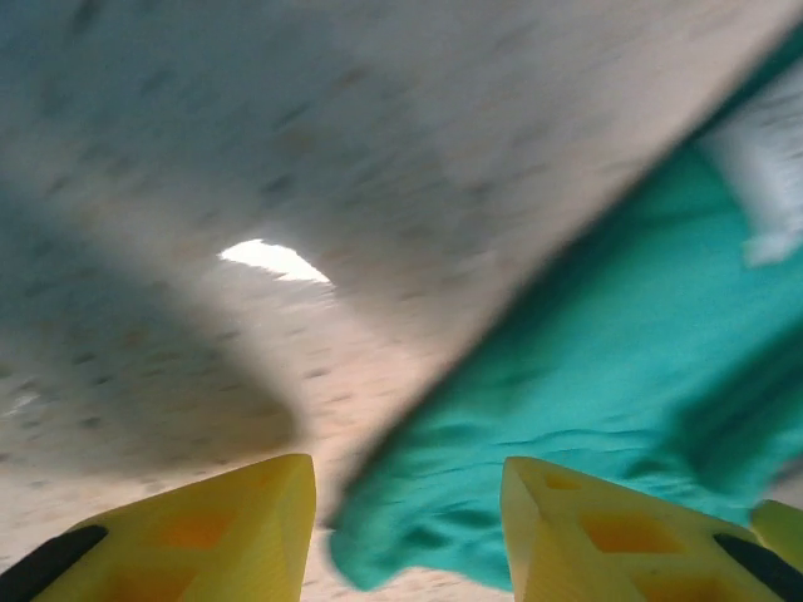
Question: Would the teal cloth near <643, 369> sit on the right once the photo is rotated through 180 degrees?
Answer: No

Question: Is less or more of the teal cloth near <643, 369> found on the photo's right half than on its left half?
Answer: More

